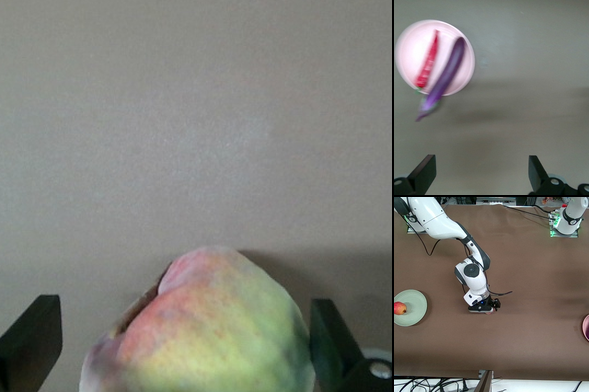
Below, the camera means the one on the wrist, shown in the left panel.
Prompt: how far to the pale yellow-green peach at (x=205, y=337) from the fingertips
Report lengths in m.
Response: About 0.05 m straight-line.

